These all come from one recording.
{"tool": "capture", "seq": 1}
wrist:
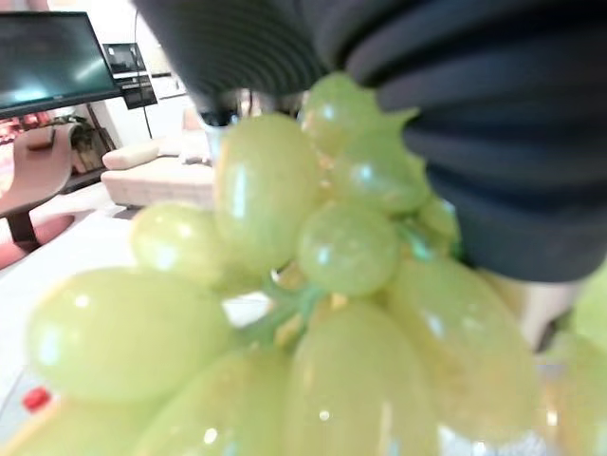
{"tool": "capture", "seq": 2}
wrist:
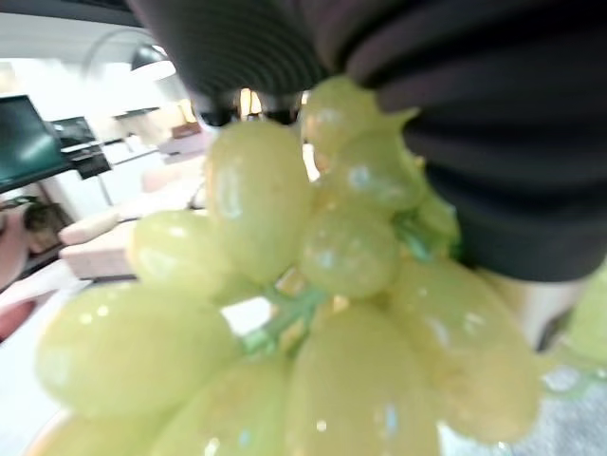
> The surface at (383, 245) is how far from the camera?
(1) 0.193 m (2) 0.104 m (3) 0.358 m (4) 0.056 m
(4)
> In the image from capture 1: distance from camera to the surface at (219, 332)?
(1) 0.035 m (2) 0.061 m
(2)
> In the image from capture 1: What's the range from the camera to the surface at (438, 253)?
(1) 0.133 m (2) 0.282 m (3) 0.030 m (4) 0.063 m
(4)
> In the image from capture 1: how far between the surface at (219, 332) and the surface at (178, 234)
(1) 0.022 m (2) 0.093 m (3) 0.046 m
(1)
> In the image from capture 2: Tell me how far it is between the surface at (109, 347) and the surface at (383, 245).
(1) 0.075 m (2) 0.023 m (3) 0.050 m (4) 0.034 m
(3)
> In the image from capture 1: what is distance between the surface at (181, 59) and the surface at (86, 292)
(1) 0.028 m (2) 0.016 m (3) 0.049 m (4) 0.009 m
(3)
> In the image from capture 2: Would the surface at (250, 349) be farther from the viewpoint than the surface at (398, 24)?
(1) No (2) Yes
(2)
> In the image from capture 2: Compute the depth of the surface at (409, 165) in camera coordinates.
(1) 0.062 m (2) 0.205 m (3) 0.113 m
(1)
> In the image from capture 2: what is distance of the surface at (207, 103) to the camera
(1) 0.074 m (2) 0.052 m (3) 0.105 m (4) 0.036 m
(1)
